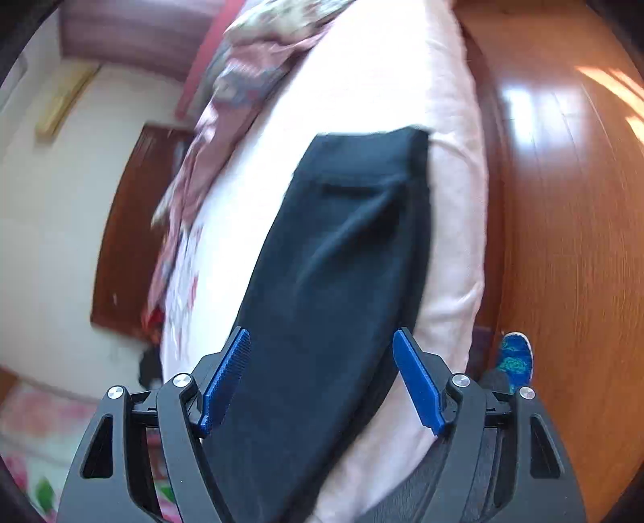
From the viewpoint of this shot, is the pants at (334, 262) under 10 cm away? nope
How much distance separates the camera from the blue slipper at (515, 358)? approximately 36.8 cm
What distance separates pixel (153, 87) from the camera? approximately 153.6 cm
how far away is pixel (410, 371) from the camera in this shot approximately 9.0 cm
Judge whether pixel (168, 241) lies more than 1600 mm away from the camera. nope
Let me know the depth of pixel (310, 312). approximately 20.2 cm
